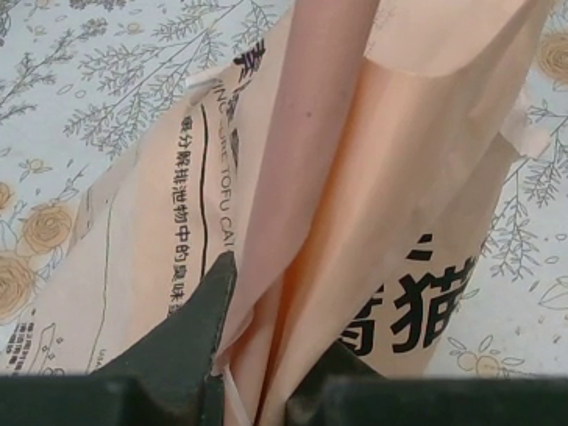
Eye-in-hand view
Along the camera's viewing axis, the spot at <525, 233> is 34 cm out.
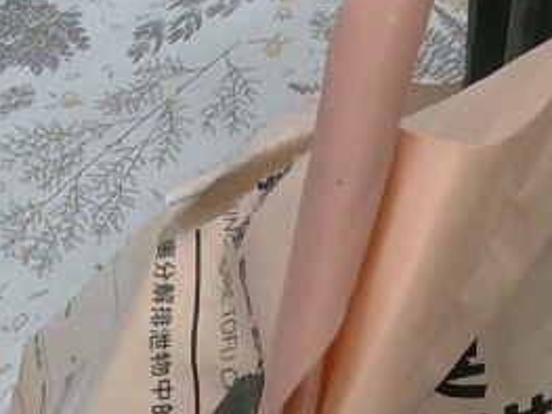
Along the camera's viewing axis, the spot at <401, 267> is 8 cm out.
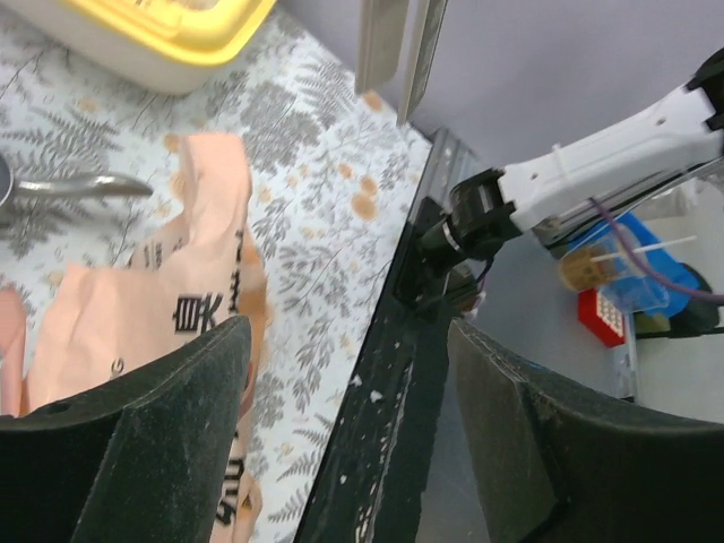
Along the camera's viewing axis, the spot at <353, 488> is 42 cm out.
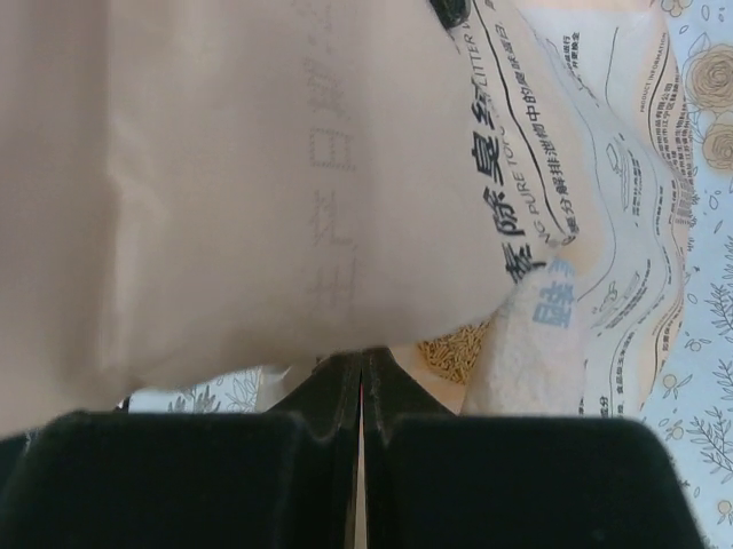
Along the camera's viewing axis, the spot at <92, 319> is 5 cm out.
